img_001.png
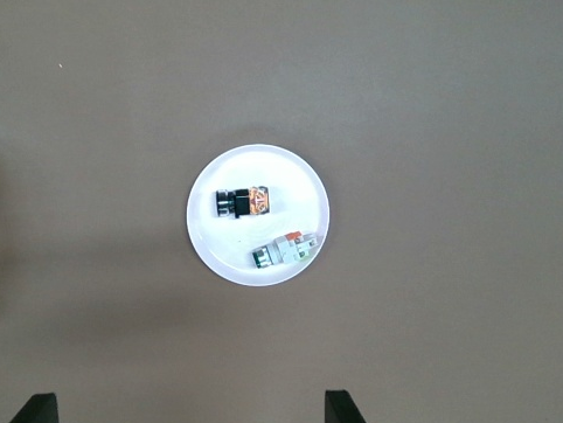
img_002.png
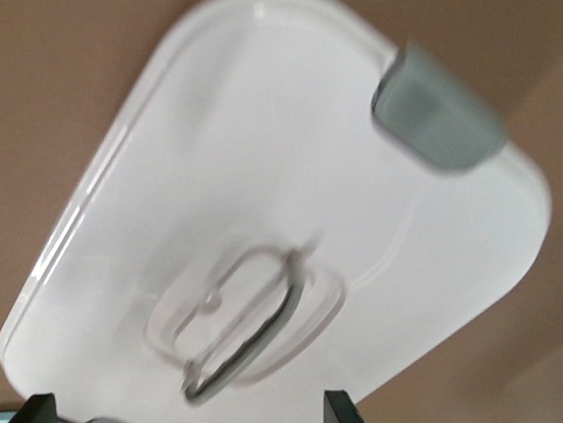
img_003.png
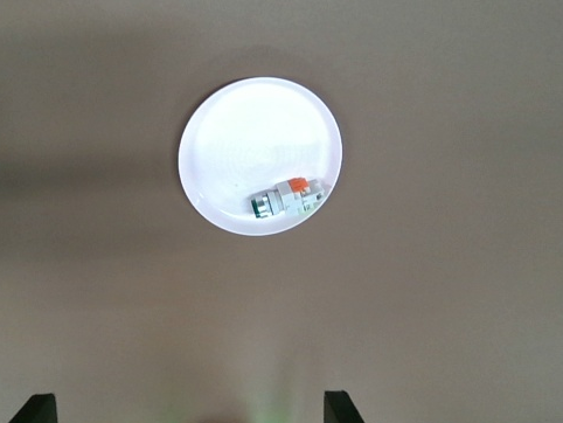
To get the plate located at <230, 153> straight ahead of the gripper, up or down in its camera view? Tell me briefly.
It has to go up to point at the plate located at <230, 153>.
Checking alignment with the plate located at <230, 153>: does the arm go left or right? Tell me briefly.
Hmm, right.
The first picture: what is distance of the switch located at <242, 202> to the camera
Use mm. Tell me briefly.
About 573 mm.
